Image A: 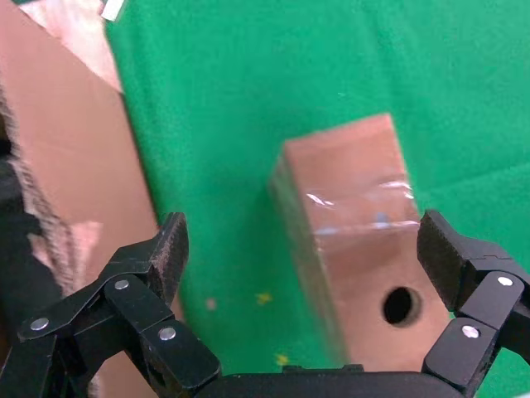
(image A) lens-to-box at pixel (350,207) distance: 148 mm
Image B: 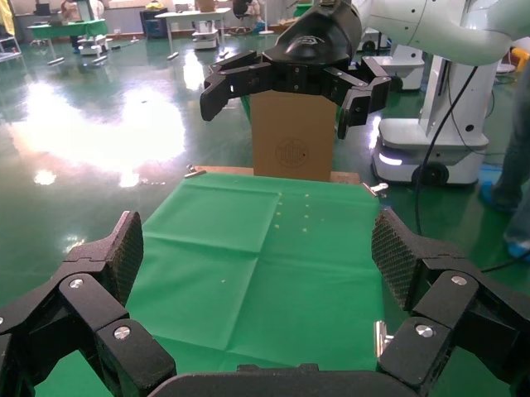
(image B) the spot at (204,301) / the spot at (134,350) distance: 668 mm
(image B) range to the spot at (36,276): 1671 mm
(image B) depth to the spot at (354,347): 656 mm
